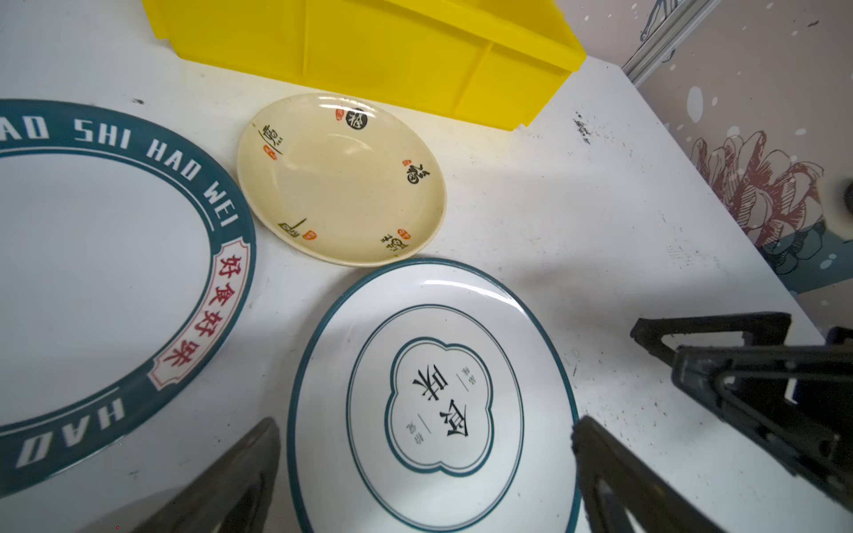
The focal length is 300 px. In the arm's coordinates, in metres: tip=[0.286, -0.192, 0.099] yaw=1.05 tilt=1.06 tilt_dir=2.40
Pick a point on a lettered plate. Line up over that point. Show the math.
Lettered plate: pixel (433, 413)
Going straight down, the gripper lands at: (363, 444)
Gap right in the picture: about 0.041 m
Gap up in the picture: about 0.015 m
Picture right, in the arm's axes = (cos(yaw), sin(yaw)) = (cos(1.05), sin(1.05)) = (0.498, 0.867)
Picture up, in the arm's axes = (-sin(yaw), cos(yaw)) = (-0.867, 0.498)
Move = gap right * picture right + gap up * picture up = 0.041 * (0.498, 0.867) + 0.015 * (-0.867, 0.498) = (0.007, 0.043) m
Target = tip + move = (0.286, -0.192) + (0.007, 0.043) = (0.293, -0.149) m
Length of the move = sqrt(0.007^2 + 0.043^2) = 0.044 m
Lined up before moving (within 0.02 m)? 0.044 >= 0.02, so no
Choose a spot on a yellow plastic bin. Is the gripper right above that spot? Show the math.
Yellow plastic bin: pixel (466, 60)
Going straight down, the gripper lands at: (363, 444)
Gap right in the picture: about 0.052 m
Gap up in the picture: about 0.283 m
Picture right, in the arm's axes = (cos(yaw), sin(yaw)) = (cos(1.05), sin(1.05)) = (0.498, 0.867)
Picture up, in the arm's axes = (-sin(yaw), cos(yaw)) = (-0.867, 0.498)
Move = gap right * picture right + gap up * picture up = 0.052 * (0.498, 0.867) + 0.283 * (-0.867, 0.498) = (-0.219, 0.186) m
Target = tip + move = (0.286, -0.192) + (-0.219, 0.186) = (0.067, -0.006) m
Length of the move = sqrt((-0.219)^2 + 0.186^2) = 0.287 m
Lined up (within 0.02 m)? 0.287 >= 0.02, so no
